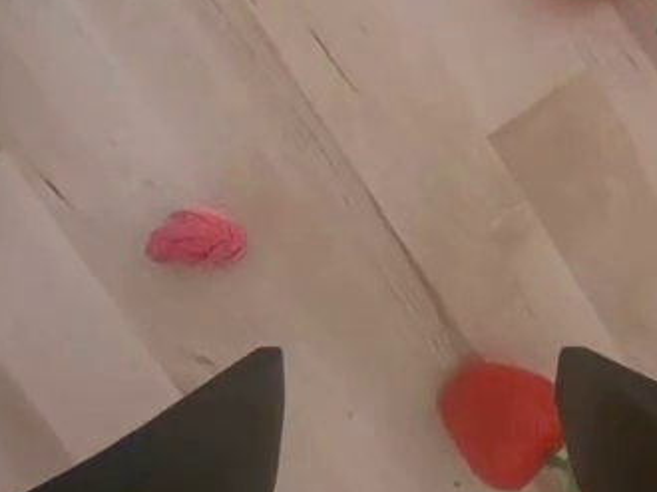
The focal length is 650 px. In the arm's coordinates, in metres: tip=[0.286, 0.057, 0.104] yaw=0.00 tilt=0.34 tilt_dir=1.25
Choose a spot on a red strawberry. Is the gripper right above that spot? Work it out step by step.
Red strawberry: pixel (496, 403)
Going straight down, the gripper lands at: (361, 298)
Gap right in the picture ~ 0.043 m
Gap up in the picture ~ -0.034 m
Picture right, in the arm's axes = (cos(yaw), sin(yaw)) = (cos(0.00), sin(0.00)) = (1.000, 0.000)
Picture up, in the arm's axes = (-sin(yaw), cos(yaw)) = (0.000, 1.000)
Move = gap right * picture right + gap up * picture up = 0.043 * (1.000, 0.000) + (-0.034) * (0.000, 1.000) = (0.043, -0.034) m
Target = tip + move = (0.286, 0.057) + (0.043, -0.034) = (0.329, 0.023) m
Length of the move = sqrt(0.043**2 + (-0.034)**2) = 0.055 m
Lined up (within 0.02 m)? 0.055 >= 0.02, so no
